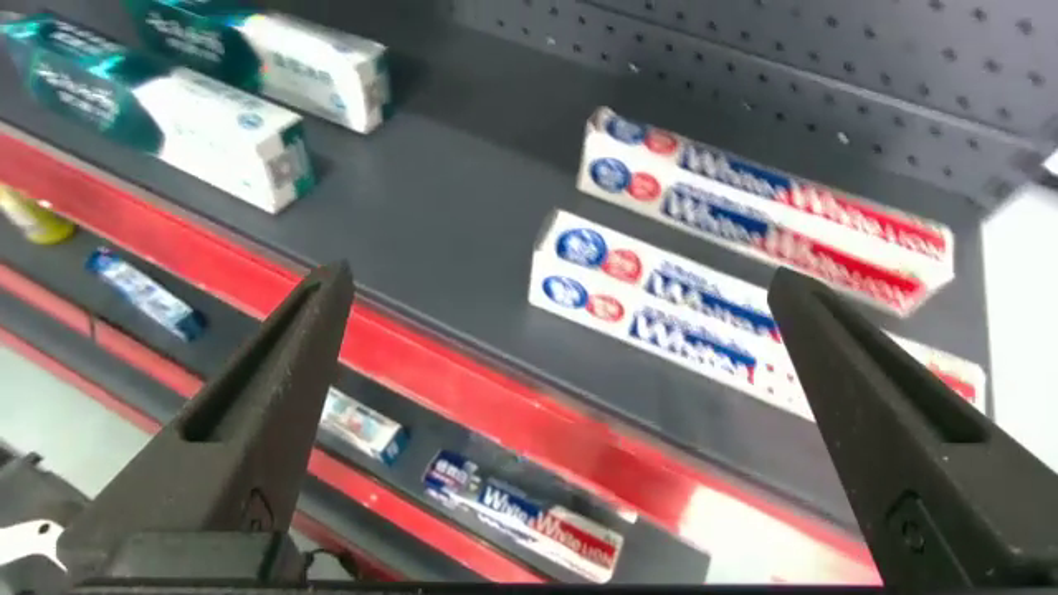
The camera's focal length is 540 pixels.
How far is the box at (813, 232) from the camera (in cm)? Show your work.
Actual size: about 21.4 cm
Endpoints: (583, 152), (950, 280)
Apparent size = sqrt((950 - 583)^2 + (280 - 152)^2) = 389 px
Distance from the camera = focal length * actual size / apparent size = 540 * 21.4 / 389 = 29.7 cm
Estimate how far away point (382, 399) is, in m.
0.717
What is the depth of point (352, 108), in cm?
37.1
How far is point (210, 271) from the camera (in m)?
0.331
